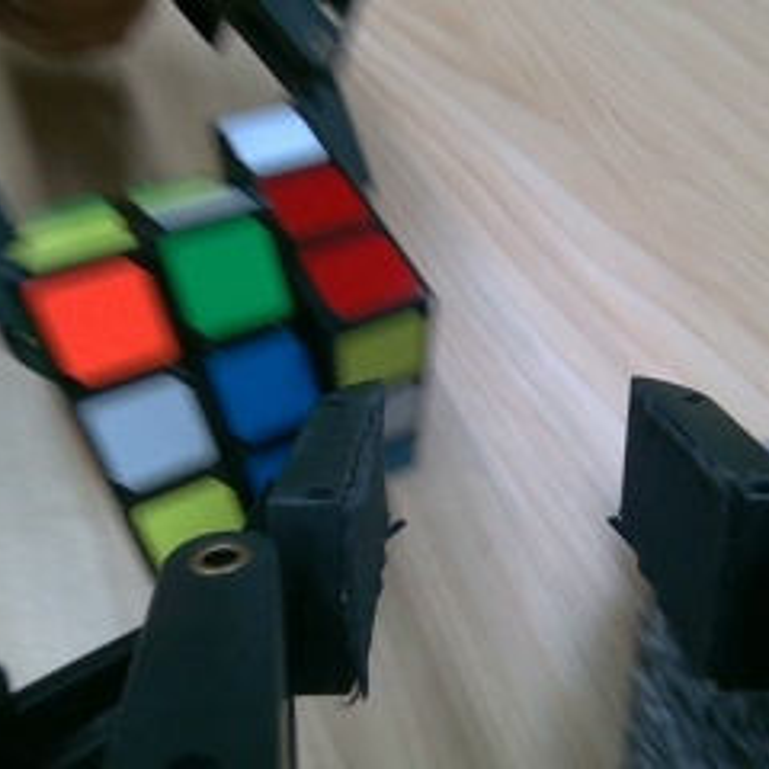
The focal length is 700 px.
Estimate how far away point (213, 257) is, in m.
0.119
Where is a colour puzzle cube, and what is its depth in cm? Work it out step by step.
Pixel: (225, 299)
Endpoints: (75, 413), (397, 247)
Apparent size = sqrt((397 - 75)^2 + (413 - 247)^2) = 362 px
True size ≈ 6.2 cm
Depth = focal length * true size / apparent size = 700 * 6.2 / 362 = 12.0 cm
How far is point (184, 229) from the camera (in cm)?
11.7
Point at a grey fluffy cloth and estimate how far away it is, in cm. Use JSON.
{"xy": [680, 725], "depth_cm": 13.5}
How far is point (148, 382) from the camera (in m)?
0.117
